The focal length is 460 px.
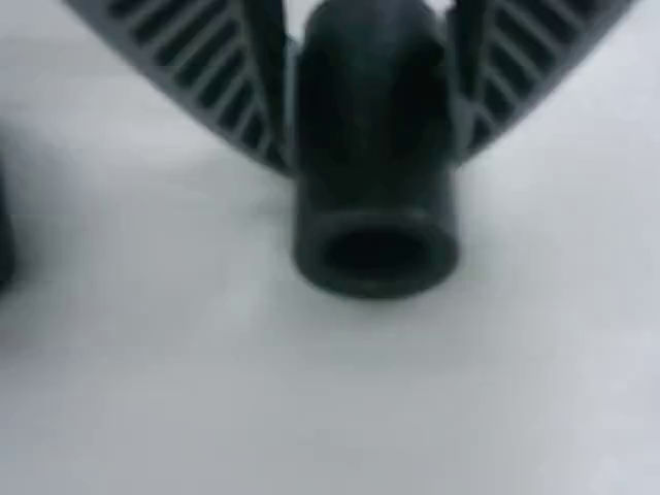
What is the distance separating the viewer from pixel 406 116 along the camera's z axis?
8.5cm

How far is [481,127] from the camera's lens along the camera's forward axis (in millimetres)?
86

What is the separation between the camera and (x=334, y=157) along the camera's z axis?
85 mm

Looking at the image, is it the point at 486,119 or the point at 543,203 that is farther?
the point at 543,203

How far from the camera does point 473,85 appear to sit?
3.04 inches

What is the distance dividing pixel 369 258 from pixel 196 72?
4.8 cm

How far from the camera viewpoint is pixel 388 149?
83 millimetres

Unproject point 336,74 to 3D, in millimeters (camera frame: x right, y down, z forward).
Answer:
(-1, -33, 88)

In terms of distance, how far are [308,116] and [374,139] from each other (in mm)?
15

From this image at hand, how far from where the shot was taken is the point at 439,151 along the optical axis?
88mm

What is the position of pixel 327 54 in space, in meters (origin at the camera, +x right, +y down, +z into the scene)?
(-0.002, -0.037, 0.090)

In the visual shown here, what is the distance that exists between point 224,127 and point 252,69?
0.011 meters

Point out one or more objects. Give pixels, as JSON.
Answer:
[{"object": "black sleeve", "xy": [372, 249]}]

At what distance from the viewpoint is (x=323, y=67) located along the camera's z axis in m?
0.089

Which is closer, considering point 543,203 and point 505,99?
point 505,99

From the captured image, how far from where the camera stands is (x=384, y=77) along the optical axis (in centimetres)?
8.5

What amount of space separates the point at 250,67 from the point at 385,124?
0.083 feet
